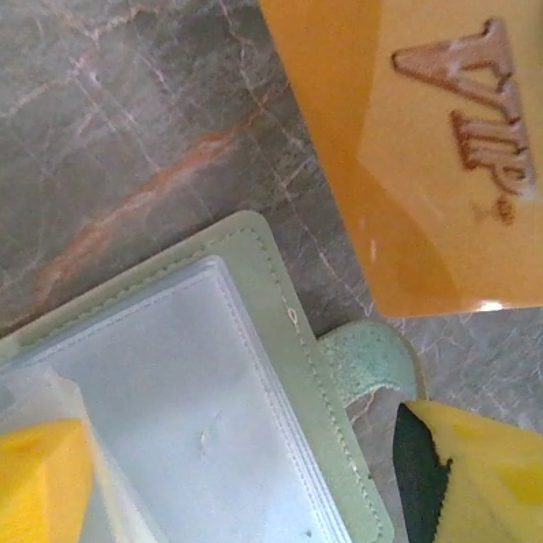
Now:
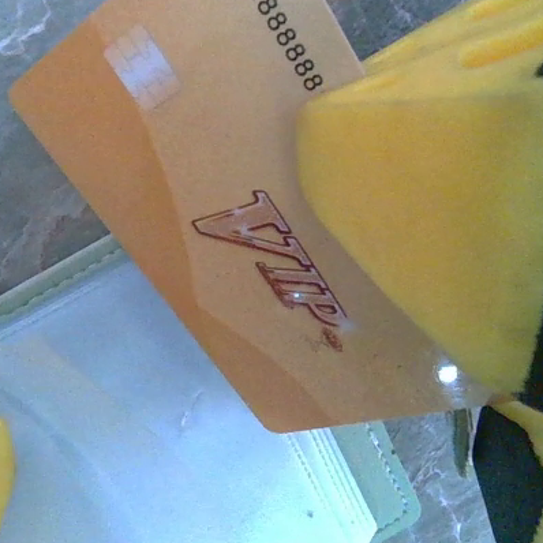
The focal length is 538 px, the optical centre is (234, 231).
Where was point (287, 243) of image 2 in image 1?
moved
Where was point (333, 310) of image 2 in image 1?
moved
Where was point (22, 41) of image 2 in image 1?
out of view
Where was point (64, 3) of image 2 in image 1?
out of view
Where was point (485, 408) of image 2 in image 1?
on the gripper
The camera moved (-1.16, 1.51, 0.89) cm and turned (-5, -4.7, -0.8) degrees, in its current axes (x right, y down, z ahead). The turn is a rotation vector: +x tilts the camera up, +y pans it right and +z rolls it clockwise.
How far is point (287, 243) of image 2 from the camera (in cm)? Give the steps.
Match in image 1: it moved, so can't triangulate
Depth ≈ 8.6 cm
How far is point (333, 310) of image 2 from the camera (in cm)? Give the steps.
Match in image 1: it moved, so can't triangulate
Depth ≈ 9.0 cm
